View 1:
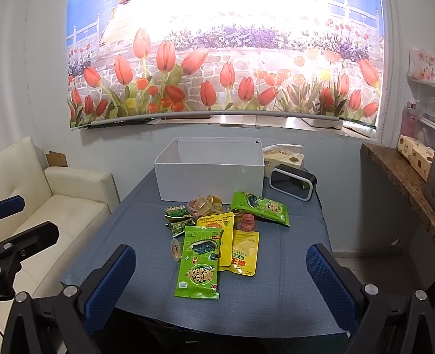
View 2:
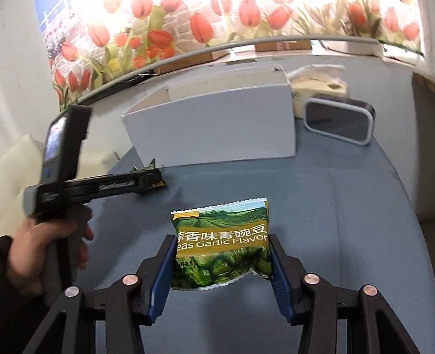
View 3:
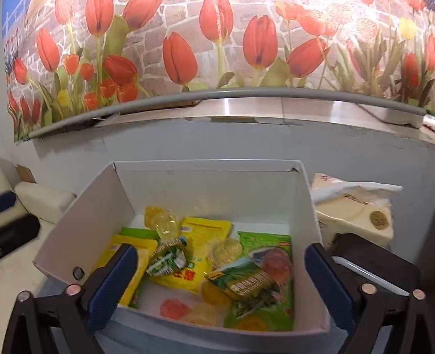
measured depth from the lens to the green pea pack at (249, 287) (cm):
21
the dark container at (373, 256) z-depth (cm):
17
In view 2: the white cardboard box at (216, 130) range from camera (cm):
31
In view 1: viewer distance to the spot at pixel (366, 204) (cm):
83
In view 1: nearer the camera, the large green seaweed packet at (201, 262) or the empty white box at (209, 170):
large green seaweed packet
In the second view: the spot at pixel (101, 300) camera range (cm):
6
